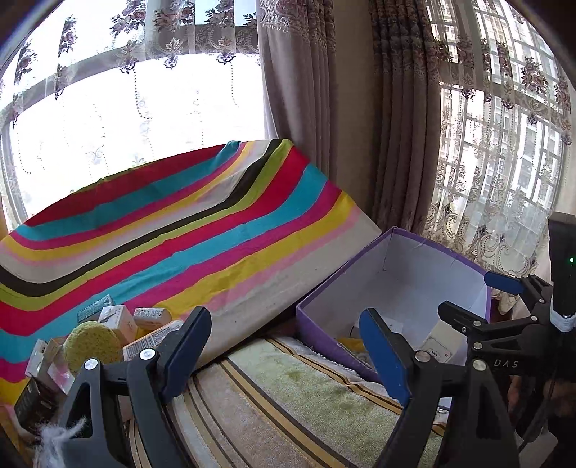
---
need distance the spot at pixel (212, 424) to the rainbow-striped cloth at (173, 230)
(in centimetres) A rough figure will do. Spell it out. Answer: Forty-three centimetres.
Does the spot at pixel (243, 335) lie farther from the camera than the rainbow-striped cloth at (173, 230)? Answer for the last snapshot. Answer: Nope.
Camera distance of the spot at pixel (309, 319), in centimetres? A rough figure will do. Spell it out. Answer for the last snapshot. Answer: Twenty-five centimetres.
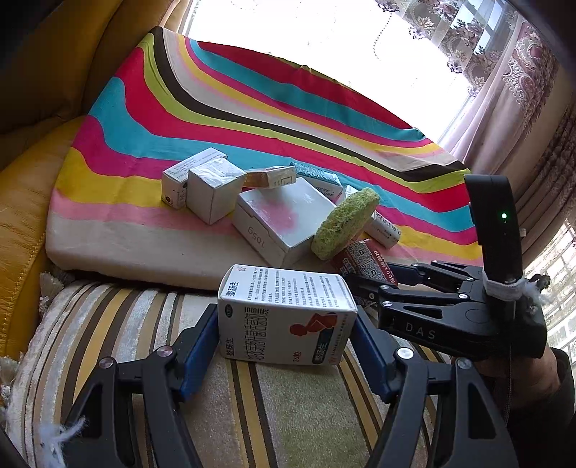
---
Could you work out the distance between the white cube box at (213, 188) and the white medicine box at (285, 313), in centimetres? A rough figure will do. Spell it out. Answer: Eleven centimetres.
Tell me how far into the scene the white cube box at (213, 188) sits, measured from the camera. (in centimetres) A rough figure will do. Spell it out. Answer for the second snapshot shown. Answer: Sixteen centimetres.
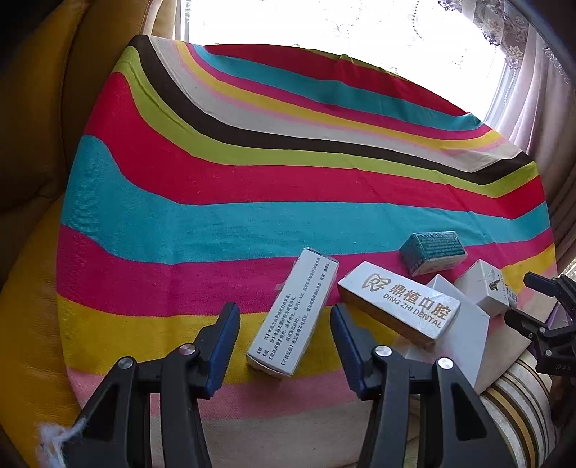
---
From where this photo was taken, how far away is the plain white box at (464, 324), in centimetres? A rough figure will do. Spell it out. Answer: Eleven centimetres.
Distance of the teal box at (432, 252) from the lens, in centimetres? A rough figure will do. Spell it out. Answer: Fifteen centimetres.
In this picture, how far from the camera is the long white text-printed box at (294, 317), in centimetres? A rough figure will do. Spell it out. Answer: Eleven centimetres.
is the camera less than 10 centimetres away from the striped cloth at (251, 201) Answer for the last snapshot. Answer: Nope.
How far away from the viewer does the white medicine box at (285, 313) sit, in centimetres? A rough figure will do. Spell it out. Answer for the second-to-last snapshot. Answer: Nine centimetres.
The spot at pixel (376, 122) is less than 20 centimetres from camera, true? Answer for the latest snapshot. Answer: Nope.
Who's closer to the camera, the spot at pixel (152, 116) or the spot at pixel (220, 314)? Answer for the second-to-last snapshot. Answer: The spot at pixel (220, 314).
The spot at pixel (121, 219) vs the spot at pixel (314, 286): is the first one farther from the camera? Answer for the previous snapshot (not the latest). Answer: Yep.
